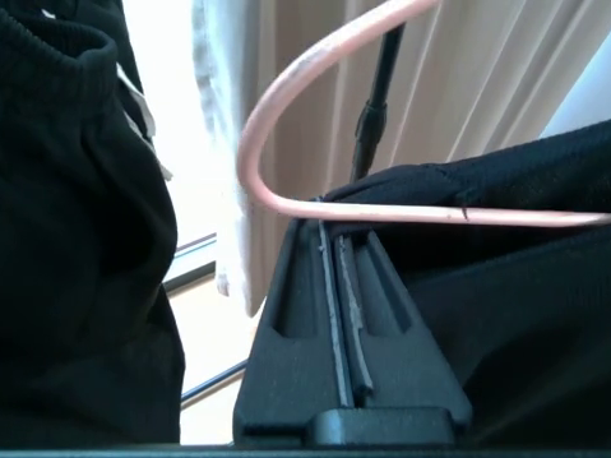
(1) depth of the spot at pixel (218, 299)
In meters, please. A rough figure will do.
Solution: ~1.27 m
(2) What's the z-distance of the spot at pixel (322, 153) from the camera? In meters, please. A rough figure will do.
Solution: ~0.85 m
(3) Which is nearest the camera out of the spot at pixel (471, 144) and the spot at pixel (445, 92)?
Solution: the spot at pixel (445, 92)
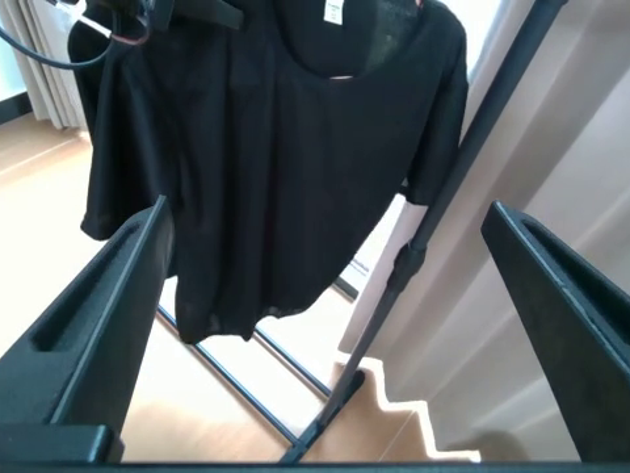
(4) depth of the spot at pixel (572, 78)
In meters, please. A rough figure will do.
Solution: ~0.49 m
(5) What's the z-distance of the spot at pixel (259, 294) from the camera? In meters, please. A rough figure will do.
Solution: ~0.67 m
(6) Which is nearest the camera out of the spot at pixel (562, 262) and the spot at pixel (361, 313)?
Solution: the spot at pixel (562, 262)
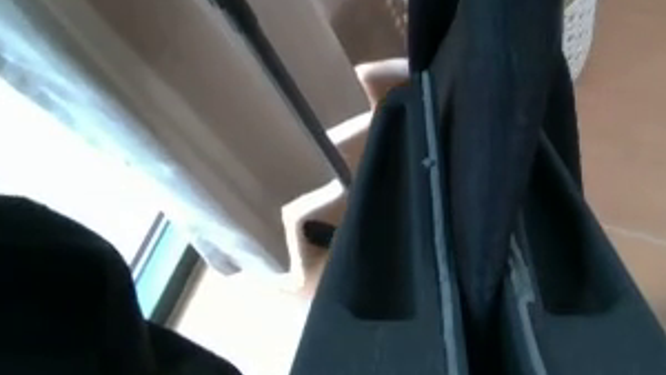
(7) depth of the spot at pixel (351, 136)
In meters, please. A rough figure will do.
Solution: ~1.53 m
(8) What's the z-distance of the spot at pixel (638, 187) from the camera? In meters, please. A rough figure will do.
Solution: ~1.31 m
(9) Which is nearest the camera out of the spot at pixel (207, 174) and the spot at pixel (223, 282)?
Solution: the spot at pixel (207, 174)
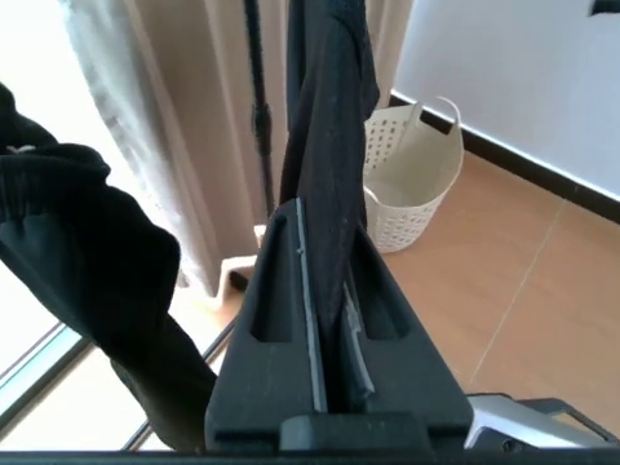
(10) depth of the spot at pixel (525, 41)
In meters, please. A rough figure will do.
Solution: ~1.32 m
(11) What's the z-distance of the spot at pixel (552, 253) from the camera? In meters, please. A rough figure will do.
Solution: ~1.50 m
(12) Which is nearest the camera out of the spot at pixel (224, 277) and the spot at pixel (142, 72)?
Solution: the spot at pixel (142, 72)
